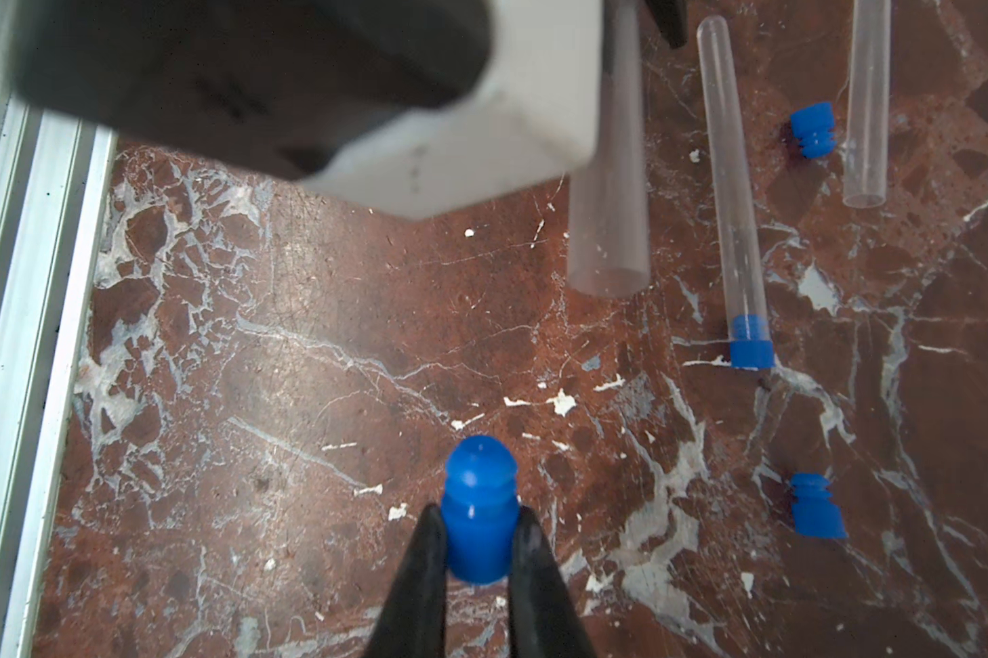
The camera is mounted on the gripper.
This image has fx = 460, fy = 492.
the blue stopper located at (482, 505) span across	0.6 in
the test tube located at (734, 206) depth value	8.1 in
